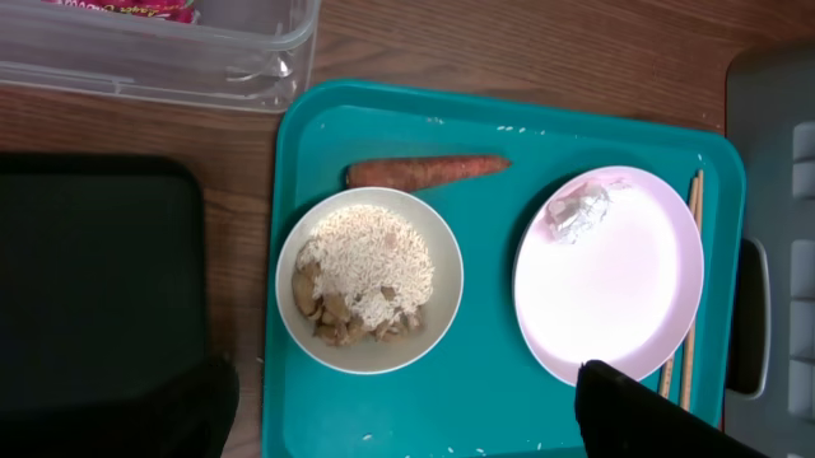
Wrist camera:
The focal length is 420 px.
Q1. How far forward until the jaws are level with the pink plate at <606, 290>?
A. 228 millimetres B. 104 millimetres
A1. A.

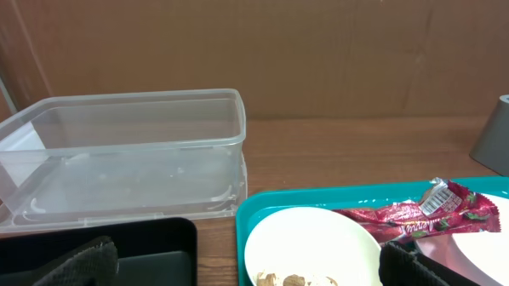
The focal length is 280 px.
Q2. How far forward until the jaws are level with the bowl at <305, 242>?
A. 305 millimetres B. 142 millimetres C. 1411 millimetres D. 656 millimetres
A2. B.

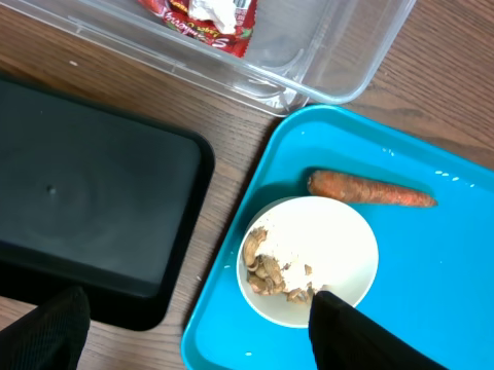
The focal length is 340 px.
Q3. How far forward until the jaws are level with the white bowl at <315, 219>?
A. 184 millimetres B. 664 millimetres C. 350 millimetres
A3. A.

